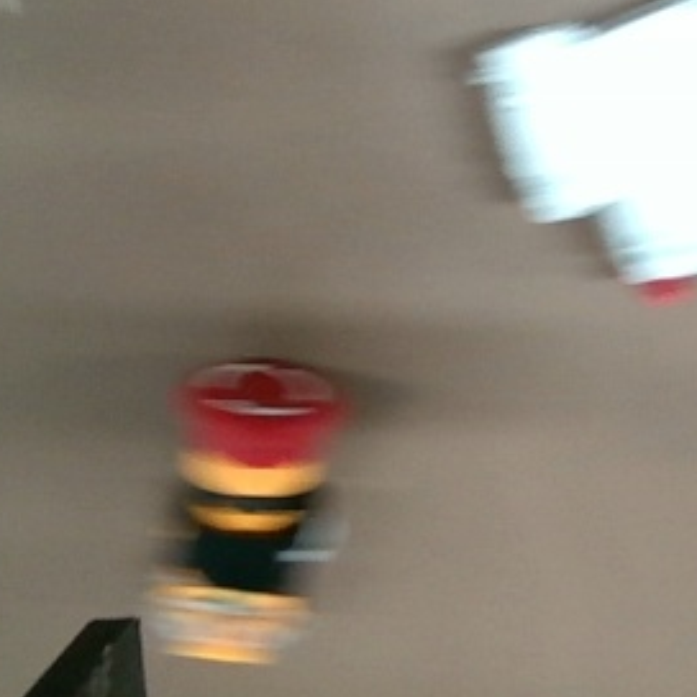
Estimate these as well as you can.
Would you mind estimating how wide the red-capped pushbutton @ (265, 413) is? I need it in cm. Leave out the unit.
4.1
